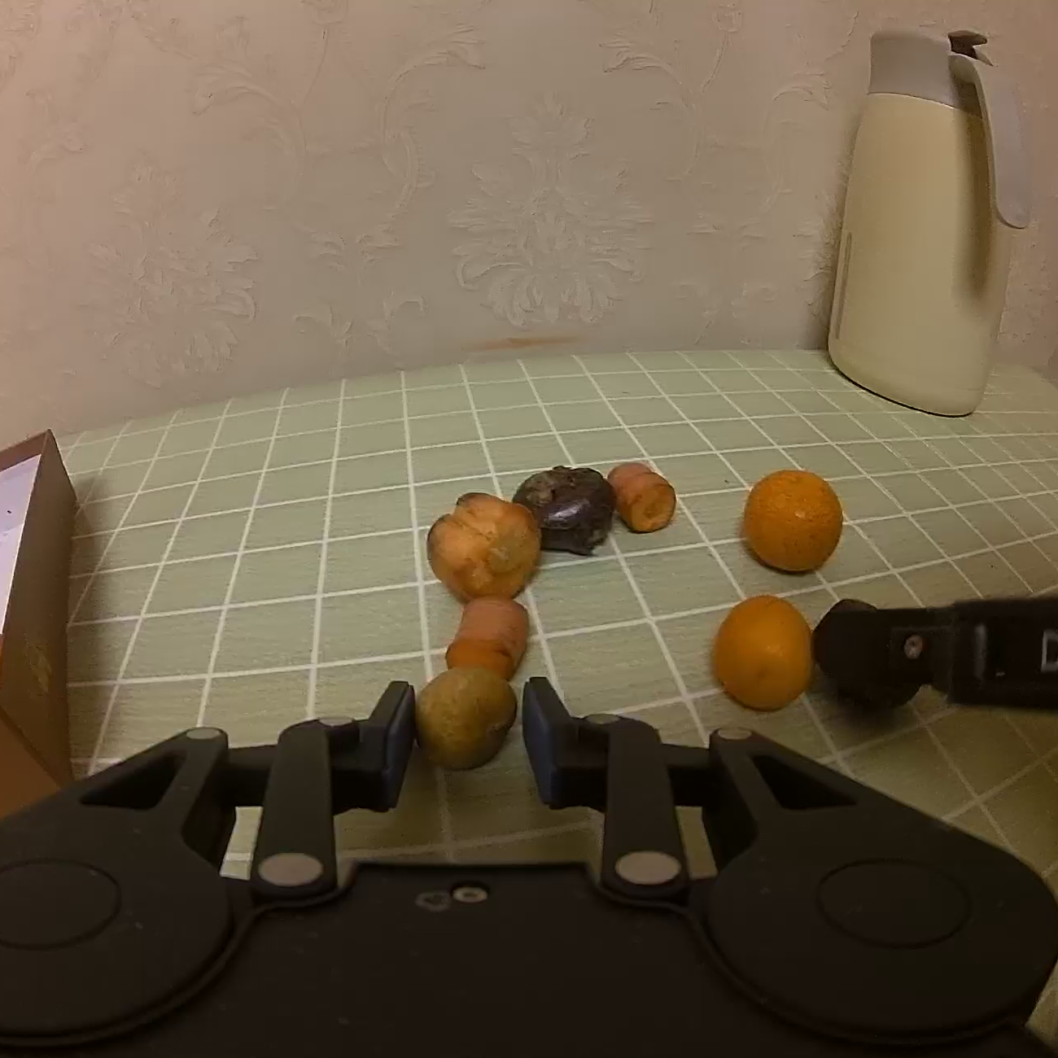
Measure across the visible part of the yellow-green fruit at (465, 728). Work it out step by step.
True size ≈ 2.5 cm
Edges: (465, 666), (465, 768)
Size in pixels = 768 - 666 = 102 px
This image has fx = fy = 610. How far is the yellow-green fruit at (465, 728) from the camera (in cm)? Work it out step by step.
Depth = focal length · true size / size in pixels = 610 · 2.5 / 102 = 15.0 cm
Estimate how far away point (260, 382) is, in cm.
39.5
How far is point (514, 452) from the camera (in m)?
0.290
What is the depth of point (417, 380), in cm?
36.2
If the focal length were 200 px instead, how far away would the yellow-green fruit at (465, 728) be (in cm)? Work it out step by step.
Depth = focal length · true size / size in pixels = 200 · 2.5 / 102 = 4.9 cm
